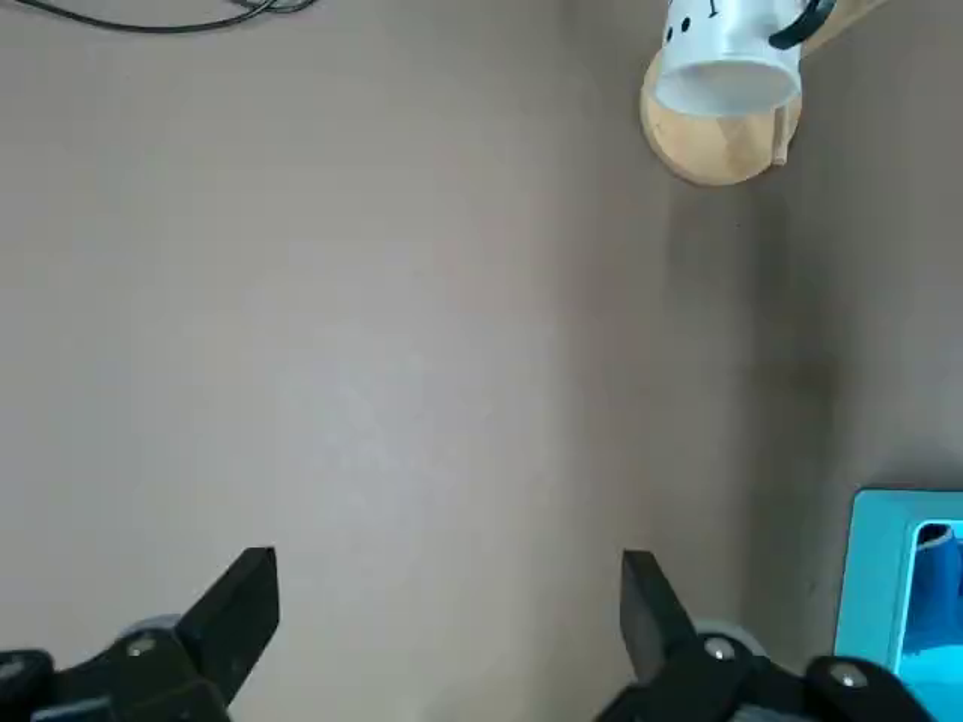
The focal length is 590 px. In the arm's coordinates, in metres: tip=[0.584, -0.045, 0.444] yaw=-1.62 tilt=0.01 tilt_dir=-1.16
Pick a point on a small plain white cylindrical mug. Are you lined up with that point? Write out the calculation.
Small plain white cylindrical mug: pixel (727, 68)
Spot straight below the gripper: (479, 366)
Error right in the picture ≈ 0.164 m
Error up in the picture ≈ 0.215 m
Picture right, in the arm's axes = (cos(yaw), sin(yaw)) = (cos(-1.62), sin(-1.62)) = (-0.049, -0.999)
Picture up, in the arm's axes = (-sin(yaw), cos(yaw)) = (0.999, -0.049)
Move = error right * picture right + error up * picture up = 0.164 * (-0.049, -0.999) + 0.215 * (0.999, -0.049) = (0.207, -0.174) m
Goal = tip + move = (0.584, -0.045) + (0.207, -0.174) = (0.791, -0.219) m
Length of the move = sqrt(0.207^2 + (-0.174)^2) = 0.270 m
Lined up (within 0.02 m)? 0.270 >= 0.02, so no
